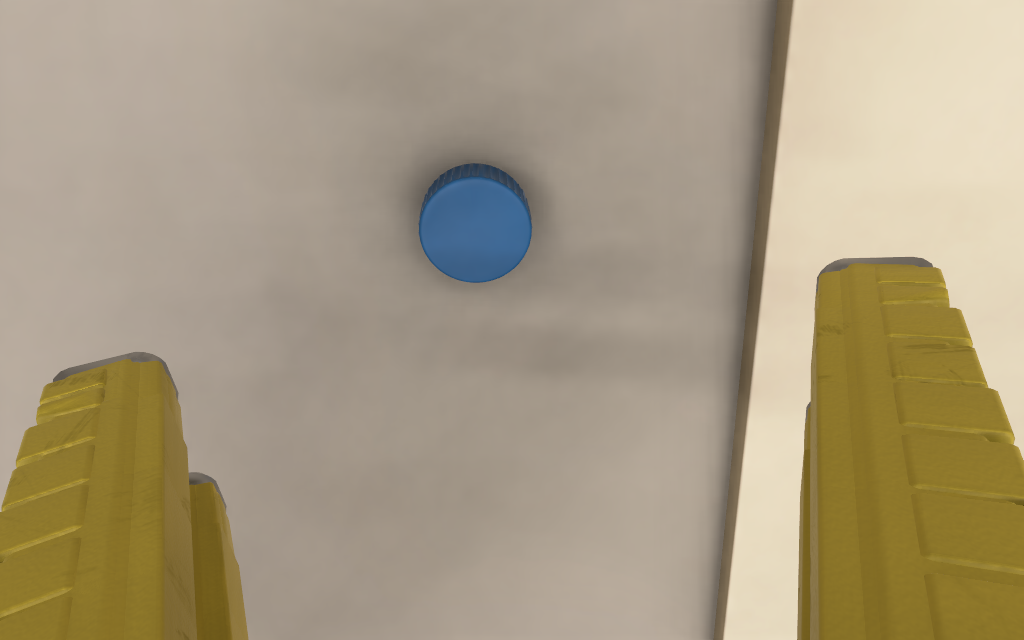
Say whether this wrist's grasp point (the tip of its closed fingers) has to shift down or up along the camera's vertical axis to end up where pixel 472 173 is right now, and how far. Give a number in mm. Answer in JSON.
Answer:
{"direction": "up", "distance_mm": 58}

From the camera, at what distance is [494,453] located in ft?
0.886

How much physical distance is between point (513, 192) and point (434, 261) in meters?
0.032

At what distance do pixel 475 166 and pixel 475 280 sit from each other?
34 mm

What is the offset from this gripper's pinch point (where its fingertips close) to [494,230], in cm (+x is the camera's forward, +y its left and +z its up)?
(6.6, 0.3, 4.2)

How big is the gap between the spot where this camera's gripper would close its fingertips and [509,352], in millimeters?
103

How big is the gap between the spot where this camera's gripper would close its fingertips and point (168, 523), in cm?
6.8

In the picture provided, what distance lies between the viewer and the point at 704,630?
32.2 centimetres

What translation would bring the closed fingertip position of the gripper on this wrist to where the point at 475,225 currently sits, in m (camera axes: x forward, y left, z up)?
(0.065, 0.008, 0.044)

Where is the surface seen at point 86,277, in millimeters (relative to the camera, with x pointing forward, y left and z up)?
(230, 137, 14)

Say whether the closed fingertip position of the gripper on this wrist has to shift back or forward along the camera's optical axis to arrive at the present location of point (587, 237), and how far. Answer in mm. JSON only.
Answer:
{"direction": "forward", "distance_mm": 84}

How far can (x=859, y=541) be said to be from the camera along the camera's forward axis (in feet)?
0.248

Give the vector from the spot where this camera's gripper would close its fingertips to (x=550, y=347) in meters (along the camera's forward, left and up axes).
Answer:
(0.103, -0.016, 0.006)

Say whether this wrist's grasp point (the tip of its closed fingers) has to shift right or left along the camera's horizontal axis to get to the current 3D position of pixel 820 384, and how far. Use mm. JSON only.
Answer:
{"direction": "right", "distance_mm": 46}

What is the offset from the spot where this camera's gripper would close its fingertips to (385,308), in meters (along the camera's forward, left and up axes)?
(0.093, 0.040, 0.020)

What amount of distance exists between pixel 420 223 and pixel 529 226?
32 mm

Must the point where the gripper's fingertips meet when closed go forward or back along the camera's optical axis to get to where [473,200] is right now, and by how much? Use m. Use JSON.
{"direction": "forward", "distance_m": 0.061}

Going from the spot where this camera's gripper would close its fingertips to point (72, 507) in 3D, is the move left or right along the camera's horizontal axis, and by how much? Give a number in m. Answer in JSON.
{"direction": "left", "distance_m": 0.056}

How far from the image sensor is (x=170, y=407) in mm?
127

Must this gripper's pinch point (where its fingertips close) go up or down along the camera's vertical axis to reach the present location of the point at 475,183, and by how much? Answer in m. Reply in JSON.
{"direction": "up", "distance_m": 0.055}
